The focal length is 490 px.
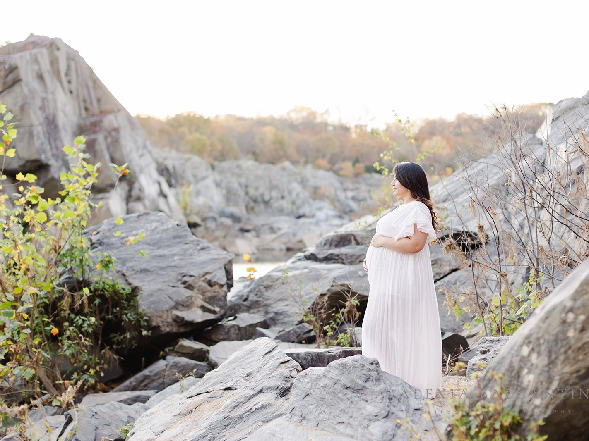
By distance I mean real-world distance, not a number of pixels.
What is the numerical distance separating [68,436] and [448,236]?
17.3 feet

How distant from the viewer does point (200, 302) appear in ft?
23.3

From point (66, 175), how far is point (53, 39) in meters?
19.4

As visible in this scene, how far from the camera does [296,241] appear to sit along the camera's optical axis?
115 feet

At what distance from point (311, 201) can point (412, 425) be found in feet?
154

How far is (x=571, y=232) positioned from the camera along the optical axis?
4668 mm

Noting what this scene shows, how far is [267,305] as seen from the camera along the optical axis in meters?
8.03

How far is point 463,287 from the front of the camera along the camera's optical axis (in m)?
6.19

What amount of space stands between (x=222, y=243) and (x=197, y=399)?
95.0 ft

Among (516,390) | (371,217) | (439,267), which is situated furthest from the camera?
(371,217)

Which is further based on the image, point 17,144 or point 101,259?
point 17,144

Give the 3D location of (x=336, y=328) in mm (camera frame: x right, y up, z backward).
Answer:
(568, -1472, -6606)

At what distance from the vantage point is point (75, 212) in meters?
5.53

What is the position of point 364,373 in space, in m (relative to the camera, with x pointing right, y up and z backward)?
(0.43, -0.95, -3.00)

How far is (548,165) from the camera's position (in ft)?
15.4

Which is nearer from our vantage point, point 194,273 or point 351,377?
point 351,377

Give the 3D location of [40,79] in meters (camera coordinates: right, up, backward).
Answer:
(-10.14, 5.65, -19.57)

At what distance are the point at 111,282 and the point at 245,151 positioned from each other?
61533 millimetres

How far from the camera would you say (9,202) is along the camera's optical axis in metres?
14.7

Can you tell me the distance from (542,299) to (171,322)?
4650 millimetres

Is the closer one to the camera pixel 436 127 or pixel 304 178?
pixel 436 127

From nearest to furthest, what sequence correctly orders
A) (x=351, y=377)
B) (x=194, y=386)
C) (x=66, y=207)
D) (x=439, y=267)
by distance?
(x=351, y=377) < (x=194, y=386) < (x=66, y=207) < (x=439, y=267)

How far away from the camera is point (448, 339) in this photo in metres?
5.26
